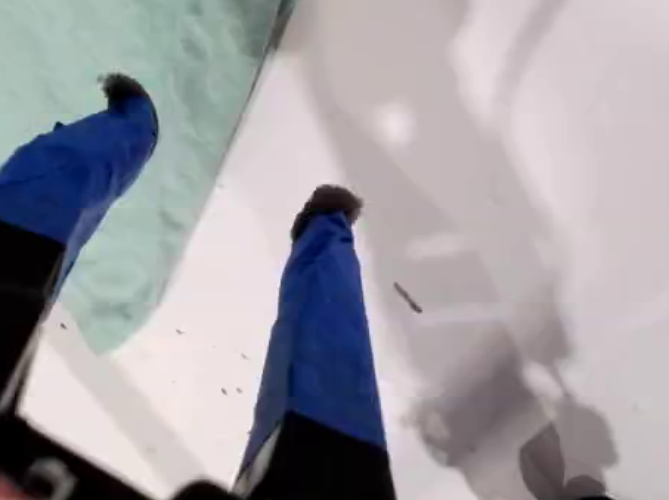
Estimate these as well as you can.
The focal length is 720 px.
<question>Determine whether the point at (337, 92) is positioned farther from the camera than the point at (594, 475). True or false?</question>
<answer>false</answer>
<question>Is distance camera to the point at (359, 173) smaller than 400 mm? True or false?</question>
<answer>true</answer>
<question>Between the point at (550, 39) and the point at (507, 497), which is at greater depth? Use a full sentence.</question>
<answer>Out of the point at (550, 39) and the point at (507, 497), the one further from the camera is the point at (507, 497).</answer>
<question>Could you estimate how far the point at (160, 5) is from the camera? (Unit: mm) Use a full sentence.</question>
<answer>The point at (160, 5) has a depth from the camera of 247 mm.</answer>
